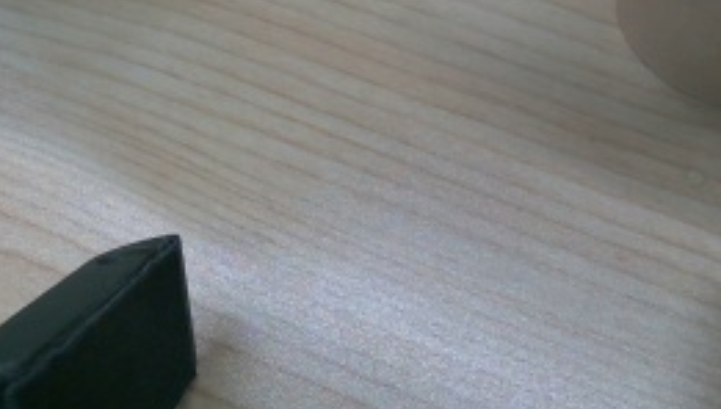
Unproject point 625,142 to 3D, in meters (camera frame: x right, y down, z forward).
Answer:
(0.052, -0.012, 0.112)

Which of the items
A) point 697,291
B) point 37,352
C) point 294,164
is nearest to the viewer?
point 37,352

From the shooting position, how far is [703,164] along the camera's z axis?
108 mm

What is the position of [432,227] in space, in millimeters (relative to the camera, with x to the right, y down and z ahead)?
(13, 4, 109)

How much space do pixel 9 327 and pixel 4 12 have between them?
4.20 inches

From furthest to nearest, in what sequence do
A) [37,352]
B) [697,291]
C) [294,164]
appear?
1. [294,164]
2. [697,291]
3. [37,352]

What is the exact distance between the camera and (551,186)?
0.360ft

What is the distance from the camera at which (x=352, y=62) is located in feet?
0.420

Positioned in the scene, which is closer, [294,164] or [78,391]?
[78,391]

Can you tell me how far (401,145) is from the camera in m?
0.117

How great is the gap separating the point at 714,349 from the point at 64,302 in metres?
0.095

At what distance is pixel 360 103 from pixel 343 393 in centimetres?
5.7

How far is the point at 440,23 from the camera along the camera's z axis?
0.428ft

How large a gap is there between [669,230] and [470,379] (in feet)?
0.149

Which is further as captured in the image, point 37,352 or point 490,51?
point 490,51

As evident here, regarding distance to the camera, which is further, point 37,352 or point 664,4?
point 664,4

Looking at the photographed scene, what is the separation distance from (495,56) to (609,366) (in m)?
0.066

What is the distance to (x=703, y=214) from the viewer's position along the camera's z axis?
0.340ft

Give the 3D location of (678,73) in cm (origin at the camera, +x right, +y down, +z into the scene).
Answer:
(6.2, -2.6, 11.2)

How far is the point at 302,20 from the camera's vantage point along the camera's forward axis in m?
0.135

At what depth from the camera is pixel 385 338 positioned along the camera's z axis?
0.331 feet

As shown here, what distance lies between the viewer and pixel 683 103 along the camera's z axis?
4.51 inches
